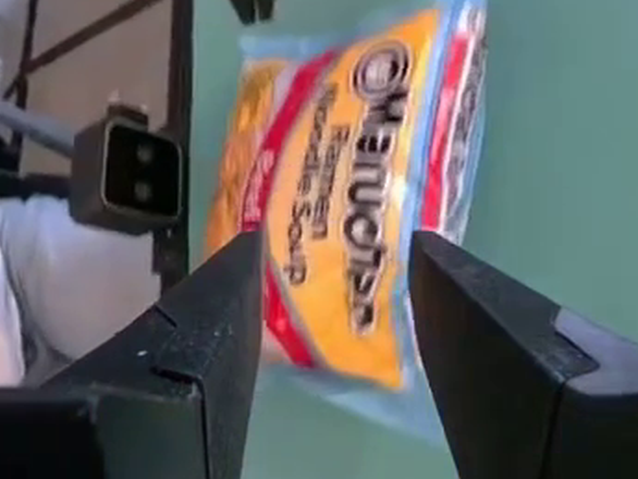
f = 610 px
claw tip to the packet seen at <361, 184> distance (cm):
7.5
